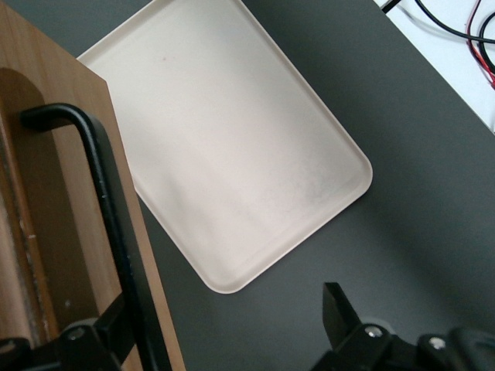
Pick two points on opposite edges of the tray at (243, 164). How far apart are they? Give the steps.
Physical size ≈ 38.7 cm
Edge pixels: (130, 19), (301, 240)
Size in pixels = √((301 − 130)² + (240 − 19)²) = 279 px
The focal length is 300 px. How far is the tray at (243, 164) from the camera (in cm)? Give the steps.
Distance = focal length × physical size ÷ size in pixels = 300 × 38.7 ÷ 279 = 41.6 cm
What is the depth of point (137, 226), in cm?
20.3
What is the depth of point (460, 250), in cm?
40.1
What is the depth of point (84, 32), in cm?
41.6
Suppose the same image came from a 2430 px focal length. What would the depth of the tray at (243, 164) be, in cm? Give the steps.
Distance = focal length × physical size ÷ size in pixels = 2430 × 38.7 ÷ 279 = 337.1 cm
